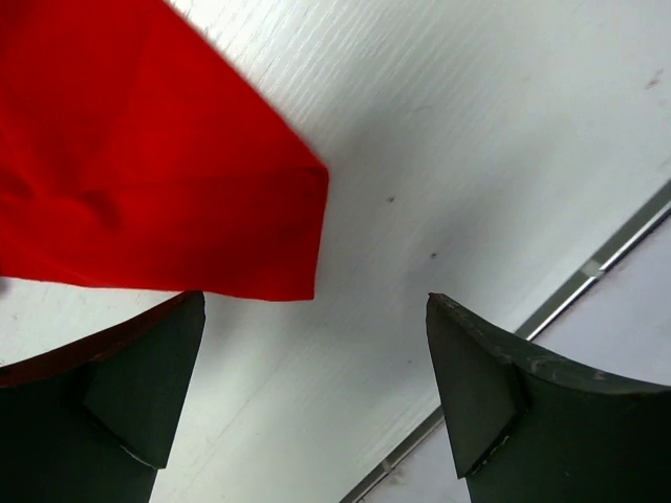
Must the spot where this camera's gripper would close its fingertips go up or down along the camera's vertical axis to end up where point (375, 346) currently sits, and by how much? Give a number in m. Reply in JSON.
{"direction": "down", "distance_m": 0.028}

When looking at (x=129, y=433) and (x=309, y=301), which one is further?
(x=309, y=301)

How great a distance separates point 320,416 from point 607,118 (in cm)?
19.4

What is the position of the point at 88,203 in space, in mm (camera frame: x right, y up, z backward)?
(-90, 20, -155)

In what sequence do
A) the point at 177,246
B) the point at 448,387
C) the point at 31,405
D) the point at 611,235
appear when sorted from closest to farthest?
the point at 31,405 → the point at 448,387 → the point at 177,246 → the point at 611,235

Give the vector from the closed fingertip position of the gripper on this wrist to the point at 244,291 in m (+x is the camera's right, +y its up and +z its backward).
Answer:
(-0.031, 0.001, -0.032)

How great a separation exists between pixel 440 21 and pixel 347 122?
0.155 feet

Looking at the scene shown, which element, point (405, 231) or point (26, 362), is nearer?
point (26, 362)

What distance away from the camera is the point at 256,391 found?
0.208m

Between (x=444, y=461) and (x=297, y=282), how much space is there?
0.153 m

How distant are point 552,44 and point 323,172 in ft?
0.321

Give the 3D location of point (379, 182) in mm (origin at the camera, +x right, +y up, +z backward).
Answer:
(21, 30, -168)

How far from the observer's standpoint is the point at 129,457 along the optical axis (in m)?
0.097

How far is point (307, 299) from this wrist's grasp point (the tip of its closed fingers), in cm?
3.8

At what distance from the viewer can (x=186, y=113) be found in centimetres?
14.5

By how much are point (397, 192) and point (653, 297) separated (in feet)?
0.491

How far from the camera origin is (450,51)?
0.489 feet

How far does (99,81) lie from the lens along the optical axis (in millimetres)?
137

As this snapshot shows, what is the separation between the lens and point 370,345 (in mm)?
204

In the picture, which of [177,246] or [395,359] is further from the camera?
[395,359]

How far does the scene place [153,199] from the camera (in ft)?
0.518

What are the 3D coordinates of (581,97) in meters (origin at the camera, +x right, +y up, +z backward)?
(0.101, 0.063, -0.162)

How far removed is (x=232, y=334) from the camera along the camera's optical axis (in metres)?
0.192

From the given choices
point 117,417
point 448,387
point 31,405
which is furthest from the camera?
point 448,387

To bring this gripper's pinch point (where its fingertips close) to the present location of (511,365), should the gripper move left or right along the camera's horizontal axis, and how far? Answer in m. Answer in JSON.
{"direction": "right", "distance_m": 0.042}

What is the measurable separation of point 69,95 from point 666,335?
29.8 cm

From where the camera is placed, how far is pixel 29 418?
65 mm
